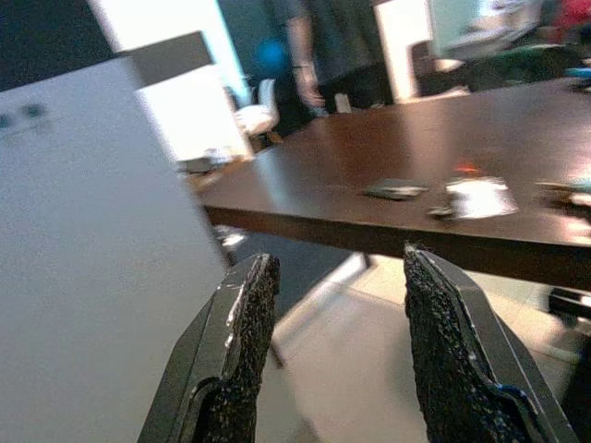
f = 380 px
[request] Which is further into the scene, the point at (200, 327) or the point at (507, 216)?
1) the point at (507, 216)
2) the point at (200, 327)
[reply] 1
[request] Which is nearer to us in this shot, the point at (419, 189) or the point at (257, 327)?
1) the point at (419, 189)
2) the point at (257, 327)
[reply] 2
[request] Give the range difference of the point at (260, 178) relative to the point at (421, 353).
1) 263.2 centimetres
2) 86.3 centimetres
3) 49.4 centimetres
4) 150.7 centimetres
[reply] 2
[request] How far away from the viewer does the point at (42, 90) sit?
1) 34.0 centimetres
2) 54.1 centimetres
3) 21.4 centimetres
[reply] 2
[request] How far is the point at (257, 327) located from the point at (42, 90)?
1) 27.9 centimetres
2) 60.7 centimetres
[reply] 2
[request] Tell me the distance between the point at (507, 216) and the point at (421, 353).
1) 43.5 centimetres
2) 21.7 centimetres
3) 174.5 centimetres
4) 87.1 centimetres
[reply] 1
